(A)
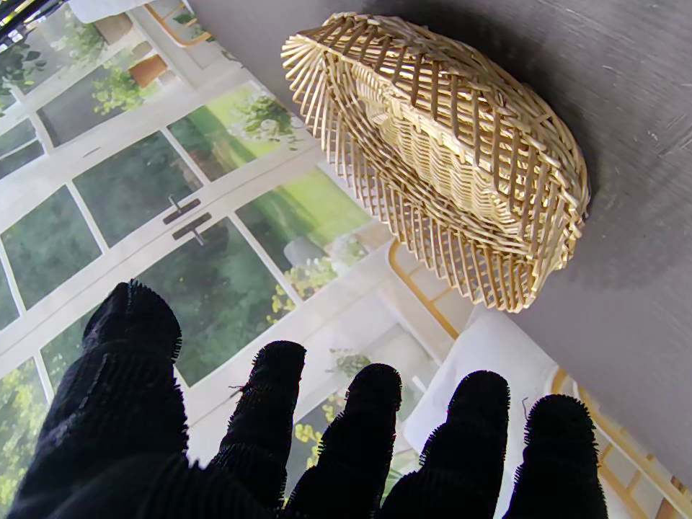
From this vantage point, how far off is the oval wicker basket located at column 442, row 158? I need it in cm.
The depth is 37.1 cm.

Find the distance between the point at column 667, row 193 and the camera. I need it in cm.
Approximately 22.6 cm.

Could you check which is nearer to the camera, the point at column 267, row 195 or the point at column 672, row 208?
The point at column 672, row 208 sits closer.

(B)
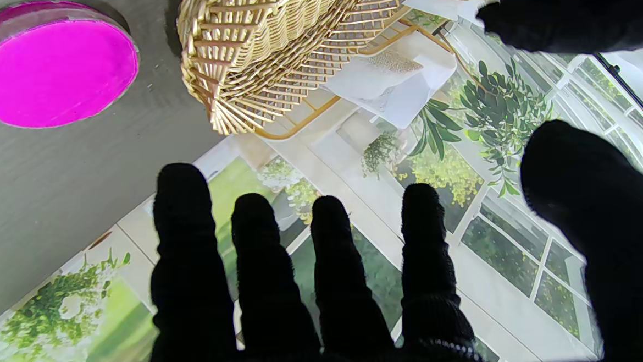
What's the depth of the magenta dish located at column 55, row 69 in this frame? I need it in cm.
18.9 cm from the camera.

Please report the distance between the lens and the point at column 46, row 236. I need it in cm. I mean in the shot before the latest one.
Looks like 70.8 cm.

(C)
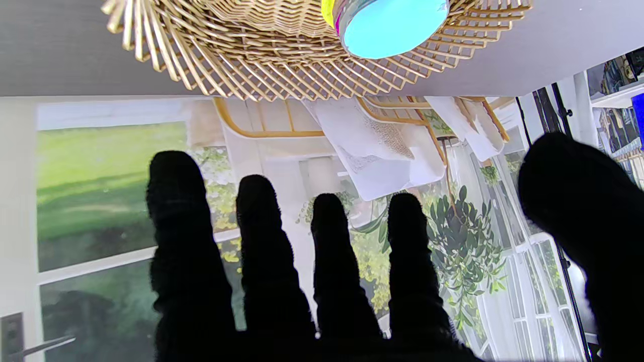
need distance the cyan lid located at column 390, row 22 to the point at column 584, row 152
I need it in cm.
Straight line: 18.6 cm.

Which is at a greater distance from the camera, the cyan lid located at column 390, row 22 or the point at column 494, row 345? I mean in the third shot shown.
The more distant is the point at column 494, row 345.

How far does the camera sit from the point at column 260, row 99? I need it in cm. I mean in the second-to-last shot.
Depth: 36.0 cm.

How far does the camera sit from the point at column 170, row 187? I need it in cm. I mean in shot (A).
72.6 cm or so.

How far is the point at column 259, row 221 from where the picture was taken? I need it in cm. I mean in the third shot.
Its depth is about 12.3 cm.

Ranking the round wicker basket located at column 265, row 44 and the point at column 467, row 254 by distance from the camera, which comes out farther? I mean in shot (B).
the point at column 467, row 254

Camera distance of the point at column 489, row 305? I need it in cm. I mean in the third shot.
About 76.0 cm from the camera.

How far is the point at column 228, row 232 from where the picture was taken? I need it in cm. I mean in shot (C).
40.7 cm from the camera.

